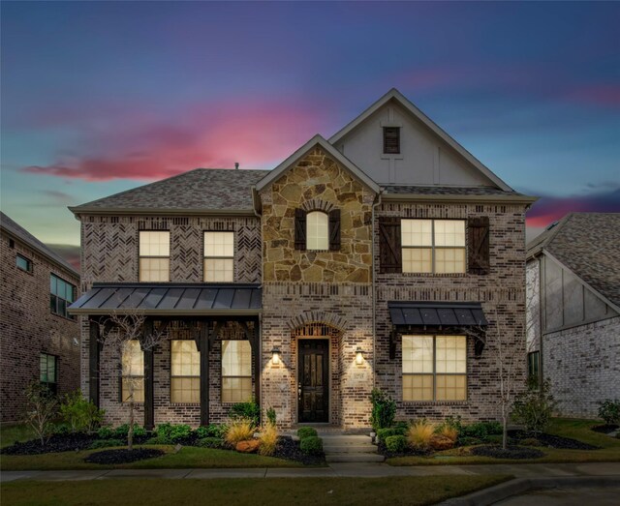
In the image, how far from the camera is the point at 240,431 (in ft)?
60.7

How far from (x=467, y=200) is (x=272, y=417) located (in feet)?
29.4

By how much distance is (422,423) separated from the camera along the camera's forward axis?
20391 mm

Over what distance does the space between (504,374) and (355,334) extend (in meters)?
4.94

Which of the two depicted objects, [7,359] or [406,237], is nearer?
[406,237]

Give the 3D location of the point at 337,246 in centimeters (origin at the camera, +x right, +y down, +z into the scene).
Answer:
(83, -20, 2114)

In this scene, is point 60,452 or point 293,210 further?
point 293,210

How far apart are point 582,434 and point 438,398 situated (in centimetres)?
445

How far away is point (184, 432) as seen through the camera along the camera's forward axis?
19.7 m

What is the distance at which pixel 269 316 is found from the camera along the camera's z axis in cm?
2081

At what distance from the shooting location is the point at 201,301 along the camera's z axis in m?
21.4

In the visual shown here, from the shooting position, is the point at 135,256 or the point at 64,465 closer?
the point at 64,465

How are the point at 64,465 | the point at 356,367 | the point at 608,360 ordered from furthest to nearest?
the point at 608,360 → the point at 356,367 → the point at 64,465

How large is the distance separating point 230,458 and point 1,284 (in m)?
13.6

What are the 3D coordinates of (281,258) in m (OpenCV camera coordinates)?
(-0.85, 0.17, 21.02)

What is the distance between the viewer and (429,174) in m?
23.7

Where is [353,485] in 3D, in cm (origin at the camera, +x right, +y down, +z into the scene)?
(83, 447, 1354)

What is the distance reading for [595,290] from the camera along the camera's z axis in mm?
25266

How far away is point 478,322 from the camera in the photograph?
21.2m

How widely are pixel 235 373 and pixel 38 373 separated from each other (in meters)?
11.6

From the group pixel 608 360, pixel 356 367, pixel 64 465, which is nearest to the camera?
pixel 64 465

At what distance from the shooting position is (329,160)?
21391 millimetres

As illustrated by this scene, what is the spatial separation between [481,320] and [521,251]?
2759 millimetres
